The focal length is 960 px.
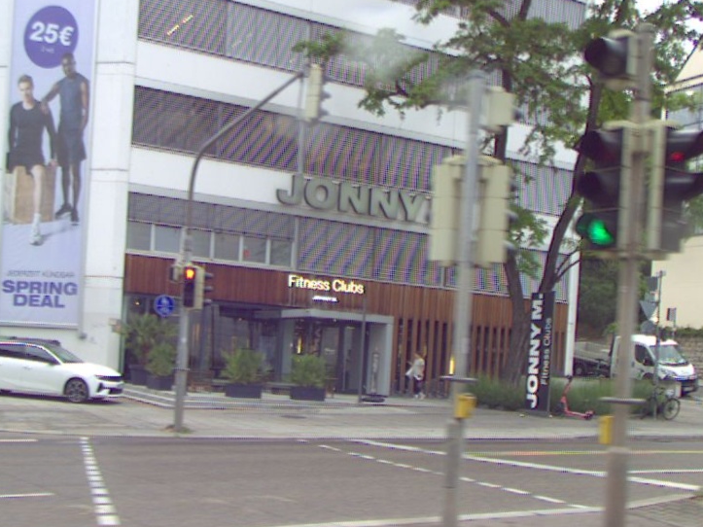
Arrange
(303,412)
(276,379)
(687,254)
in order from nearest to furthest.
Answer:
(303,412) < (276,379) < (687,254)

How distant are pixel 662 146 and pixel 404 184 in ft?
98.4

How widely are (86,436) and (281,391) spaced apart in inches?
436

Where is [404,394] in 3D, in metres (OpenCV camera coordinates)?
(1.62, 4.04, 30.95)

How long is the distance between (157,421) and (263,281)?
1394 centimetres

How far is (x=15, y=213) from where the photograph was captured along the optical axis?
101 feet

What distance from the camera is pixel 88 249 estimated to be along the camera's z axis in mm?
30308

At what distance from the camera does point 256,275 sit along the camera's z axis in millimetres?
33143

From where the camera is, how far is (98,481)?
1041 cm

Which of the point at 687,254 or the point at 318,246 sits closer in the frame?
the point at 318,246

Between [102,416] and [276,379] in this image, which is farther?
[276,379]

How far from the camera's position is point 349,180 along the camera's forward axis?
117 ft

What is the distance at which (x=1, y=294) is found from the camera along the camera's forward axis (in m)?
30.6

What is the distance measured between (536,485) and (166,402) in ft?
45.9

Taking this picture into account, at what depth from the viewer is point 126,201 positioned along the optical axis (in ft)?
101

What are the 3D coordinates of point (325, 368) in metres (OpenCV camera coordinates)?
(-0.87, 3.24, 30.45)

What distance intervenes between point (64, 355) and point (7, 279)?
7701mm

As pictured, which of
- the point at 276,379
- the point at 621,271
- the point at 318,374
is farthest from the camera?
the point at 276,379

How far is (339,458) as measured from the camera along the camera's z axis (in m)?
14.4

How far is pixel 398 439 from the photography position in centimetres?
1889

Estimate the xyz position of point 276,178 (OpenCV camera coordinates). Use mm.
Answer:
(-2671, -2826, 33813)

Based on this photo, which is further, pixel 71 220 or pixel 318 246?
pixel 318 246

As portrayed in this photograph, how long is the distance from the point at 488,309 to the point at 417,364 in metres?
6.82
